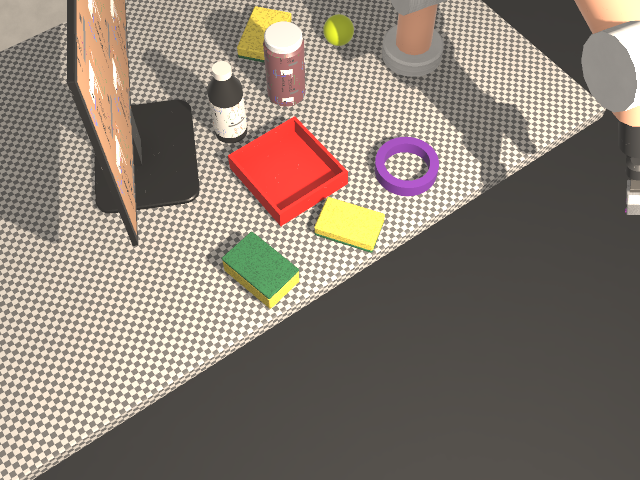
what depth is pixel (287, 322) at
Give it in feet. No need to be exact. Number only.
7
Now determine: the monitor seen at (112, 120) or the sponge seen at (261, 269), which is farther from the camera?
sponge
Which has the larger distance to the camera, pixel (118, 132) or the jar seen at (284, 63)?
jar seen at (284, 63)
Can you tell how far pixel (212, 103) is from the camera, in feet? No need to be exact. Number only.
4
Tell me the distance between the camera and pixel (218, 94). Give it in feet. No need to be exact. Number only.
4
